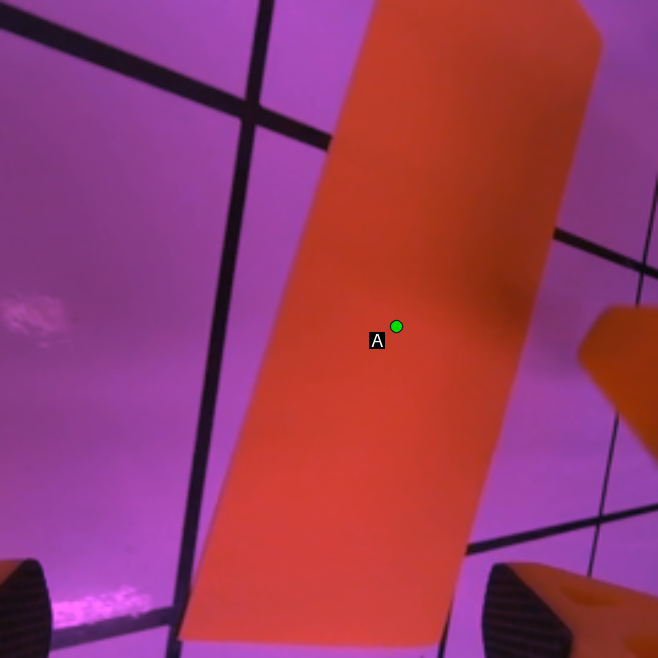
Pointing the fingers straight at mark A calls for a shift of 33 mm to the right and 3 mm up.
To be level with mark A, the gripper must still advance 83 mm.
